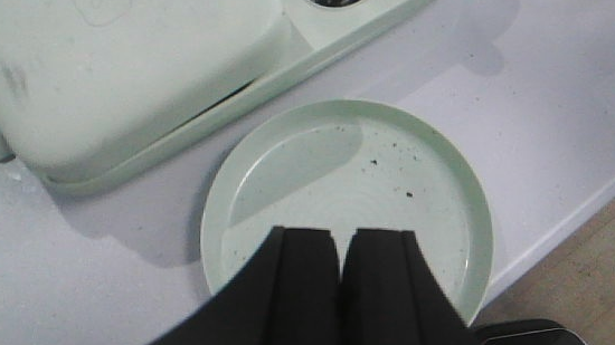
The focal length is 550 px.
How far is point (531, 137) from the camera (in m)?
0.399
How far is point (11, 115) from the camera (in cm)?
28.2
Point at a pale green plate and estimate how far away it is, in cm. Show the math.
Position in the image: (339, 165)
Opposite edges: (211, 187), (490, 220)
Span in the image = √((490 − 211)² + (220 − 187)²) = 281 px
Actual span ≈ 18.2 cm
Depth = focal length × actual span ÷ span in the image = 550 × 18.2 ÷ 281 = 35.6 cm
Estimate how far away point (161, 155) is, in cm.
33.6
